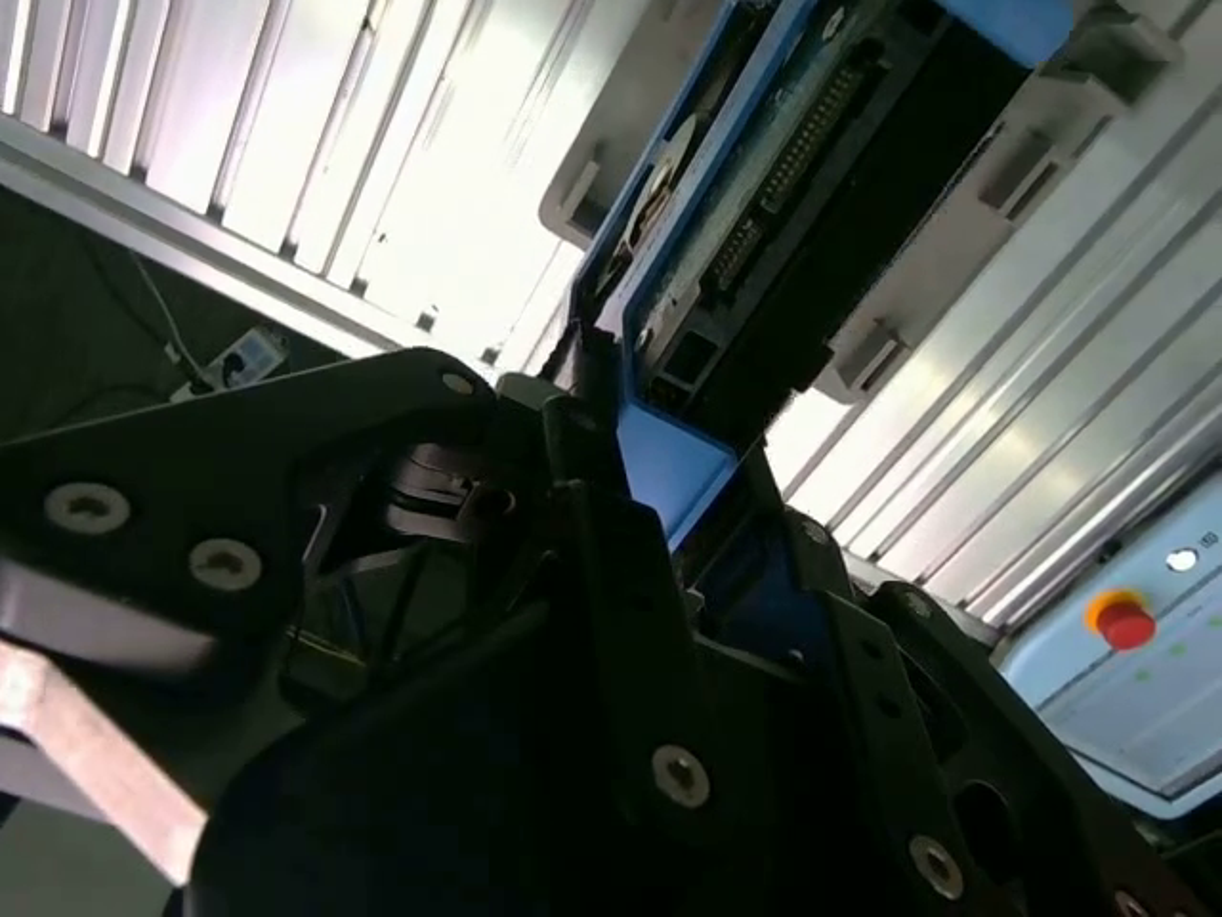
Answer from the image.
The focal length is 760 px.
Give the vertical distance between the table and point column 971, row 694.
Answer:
0.324m
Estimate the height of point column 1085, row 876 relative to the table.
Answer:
0.350m
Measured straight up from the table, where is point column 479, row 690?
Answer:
0.347m
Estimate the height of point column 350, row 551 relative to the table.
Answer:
0.318m
